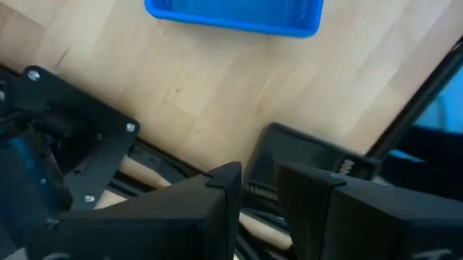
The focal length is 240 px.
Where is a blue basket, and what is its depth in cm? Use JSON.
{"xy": [283, 17], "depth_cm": 27.1}
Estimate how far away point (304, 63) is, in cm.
29.9
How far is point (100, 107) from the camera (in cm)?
25.7
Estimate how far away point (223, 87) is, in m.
0.292
